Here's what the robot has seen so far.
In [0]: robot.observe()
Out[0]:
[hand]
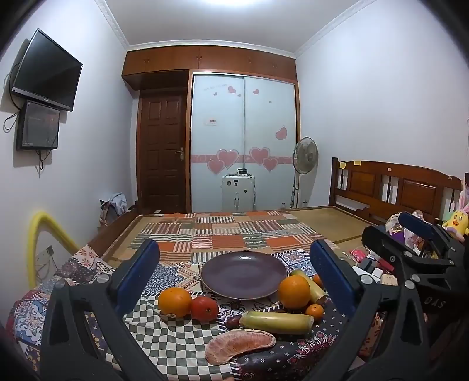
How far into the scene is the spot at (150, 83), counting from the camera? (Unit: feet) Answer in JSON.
{"answer_ft": 7.3}
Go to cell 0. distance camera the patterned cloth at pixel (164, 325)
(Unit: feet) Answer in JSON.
{"answer_ft": 0.7}
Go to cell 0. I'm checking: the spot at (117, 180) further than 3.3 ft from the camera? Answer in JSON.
{"answer": true}
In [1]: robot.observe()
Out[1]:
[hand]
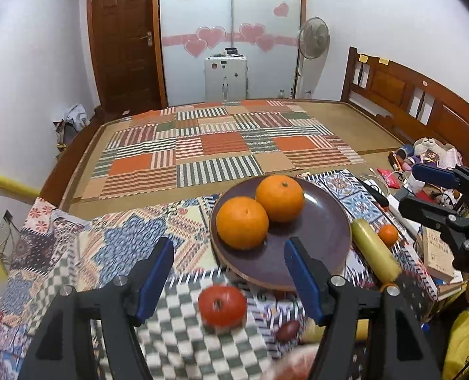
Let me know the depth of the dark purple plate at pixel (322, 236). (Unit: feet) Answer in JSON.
{"answer_ft": 0.8}
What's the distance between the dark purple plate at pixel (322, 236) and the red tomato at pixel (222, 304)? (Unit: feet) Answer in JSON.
{"answer_ft": 0.5}
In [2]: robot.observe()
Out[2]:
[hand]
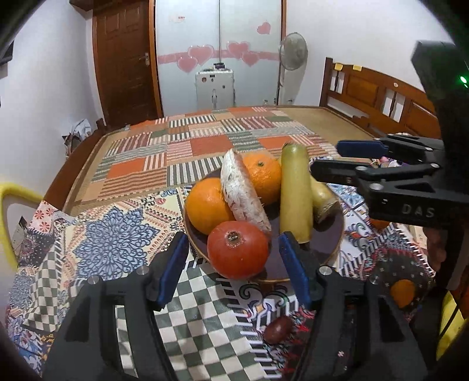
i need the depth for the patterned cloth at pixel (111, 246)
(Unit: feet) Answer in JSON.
{"answer_ft": 0.6}
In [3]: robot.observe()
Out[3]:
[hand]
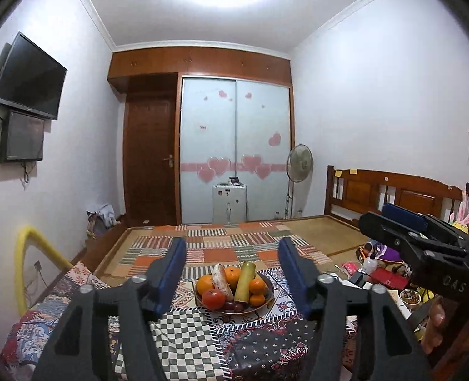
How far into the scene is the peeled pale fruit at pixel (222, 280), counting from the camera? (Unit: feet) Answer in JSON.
{"answer_ft": 1.3}
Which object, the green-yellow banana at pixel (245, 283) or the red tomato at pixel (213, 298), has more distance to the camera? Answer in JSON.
{"answer": "green-yellow banana"}
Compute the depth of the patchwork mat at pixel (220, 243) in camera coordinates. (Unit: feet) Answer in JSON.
{"answer_ft": 3.9}
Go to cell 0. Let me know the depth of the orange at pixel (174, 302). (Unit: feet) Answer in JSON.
{"answer_ft": 0.8}
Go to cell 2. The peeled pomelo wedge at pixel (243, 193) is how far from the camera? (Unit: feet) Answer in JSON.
{"answer_ft": 0.5}
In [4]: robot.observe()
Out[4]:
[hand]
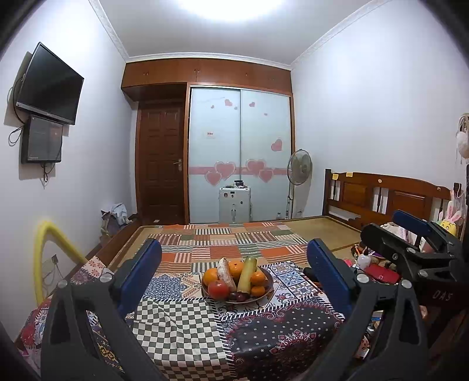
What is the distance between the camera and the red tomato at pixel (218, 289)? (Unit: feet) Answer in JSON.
{"answer_ft": 1.2}
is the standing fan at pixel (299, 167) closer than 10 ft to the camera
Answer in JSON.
{"answer": true}
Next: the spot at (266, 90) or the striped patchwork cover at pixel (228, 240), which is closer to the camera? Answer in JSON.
{"answer": "striped patchwork cover at pixel (228, 240)"}
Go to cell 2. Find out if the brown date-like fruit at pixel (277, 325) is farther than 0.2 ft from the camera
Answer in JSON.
{"answer": true}
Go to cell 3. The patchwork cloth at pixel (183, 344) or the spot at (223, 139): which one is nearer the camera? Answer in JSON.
{"answer": "patchwork cloth at pixel (183, 344)"}
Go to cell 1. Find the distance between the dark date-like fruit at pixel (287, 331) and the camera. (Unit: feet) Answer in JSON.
{"answer_ft": 0.5}
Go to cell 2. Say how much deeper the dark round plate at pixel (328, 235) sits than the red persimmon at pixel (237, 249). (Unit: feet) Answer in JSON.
{"answer_ft": 0.2}
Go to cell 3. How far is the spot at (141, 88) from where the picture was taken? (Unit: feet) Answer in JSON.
{"answer_ft": 7.7}
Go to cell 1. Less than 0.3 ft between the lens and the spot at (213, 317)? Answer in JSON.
{"answer": false}
